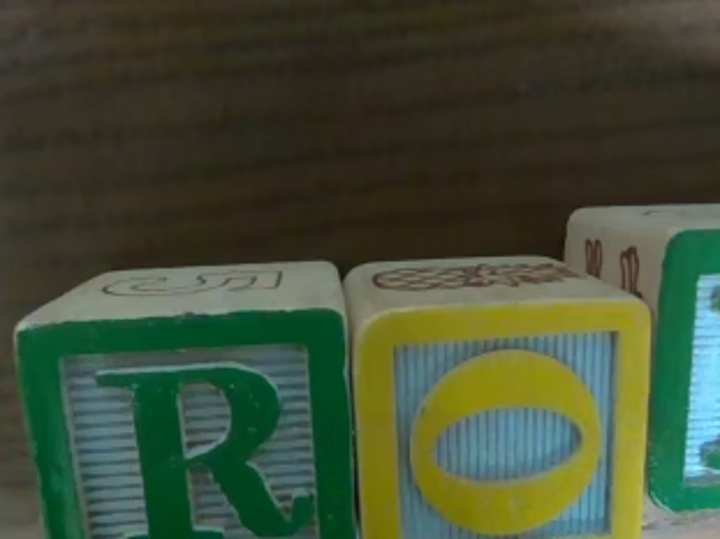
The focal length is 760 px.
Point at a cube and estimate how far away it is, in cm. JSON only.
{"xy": [179, 362], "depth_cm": 6.9}
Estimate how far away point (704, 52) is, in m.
0.097
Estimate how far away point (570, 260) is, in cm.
9.9
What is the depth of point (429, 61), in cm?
9.3
